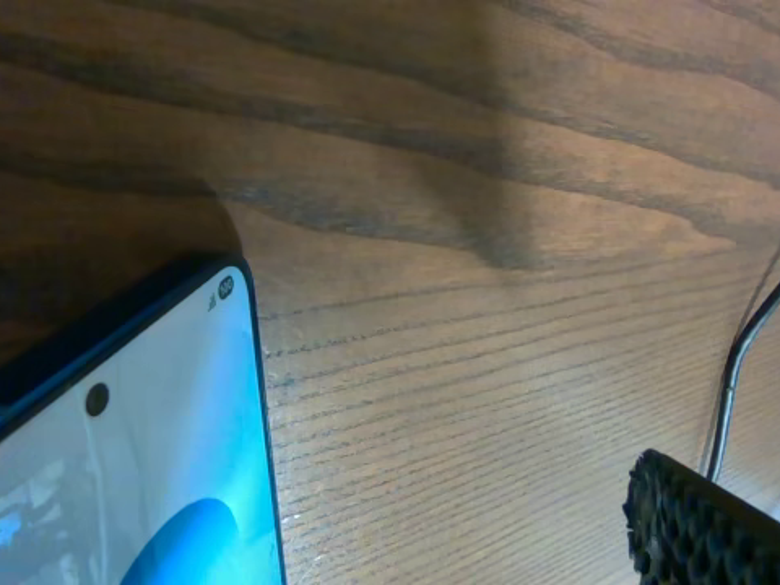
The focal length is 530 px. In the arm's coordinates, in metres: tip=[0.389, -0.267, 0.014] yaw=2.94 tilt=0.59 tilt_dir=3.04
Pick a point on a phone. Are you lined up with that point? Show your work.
Phone: pixel (82, 473)
Where the gripper would land: (336, 414)
Offset right in the image ~ -0.045 m
Offset up in the image ~ 0.022 m, after correcting for the viewing angle (in raw pixels, the point is below the landing spot)
Image right, in the arm's axes = (cos(yaw), sin(yaw)) = (cos(2.94), sin(2.94)) = (-0.980, 0.200)
Image up, in the arm's axes = (-sin(yaw), cos(yaw)) = (-0.200, -0.980)
Move = offset right * image right + offset up * image up = -0.045 * (-0.980, 0.200) + 0.022 * (-0.200, -0.980) = (0.040, -0.031) m
Target = tip + move = (0.389, -0.267) + (0.040, -0.031) = (0.429, -0.298) m
Length of the move = sqrt(0.040**2 + (-0.031)**2) = 0.051 m
Lined up (within 0.02 m)? 0.051 >= 0.02, so no
